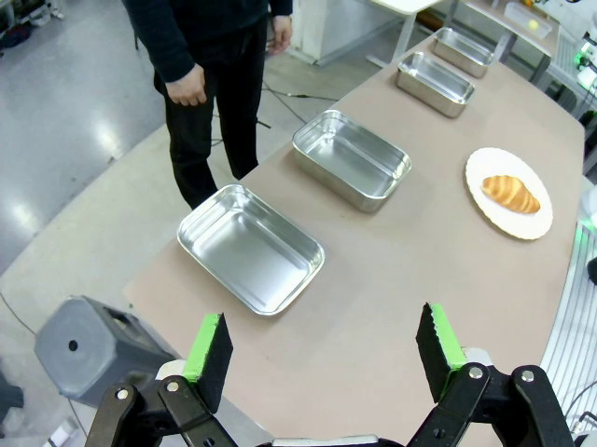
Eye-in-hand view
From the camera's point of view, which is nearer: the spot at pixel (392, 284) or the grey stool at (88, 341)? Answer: the spot at pixel (392, 284)
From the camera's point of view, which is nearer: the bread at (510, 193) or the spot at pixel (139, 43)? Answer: the bread at (510, 193)
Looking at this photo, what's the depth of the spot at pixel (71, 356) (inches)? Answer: 30.5 inches
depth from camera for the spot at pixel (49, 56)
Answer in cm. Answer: 220.8 centimeters
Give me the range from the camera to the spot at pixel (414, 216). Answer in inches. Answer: 22.0 inches
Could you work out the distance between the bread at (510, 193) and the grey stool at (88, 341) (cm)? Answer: 111.2 centimeters
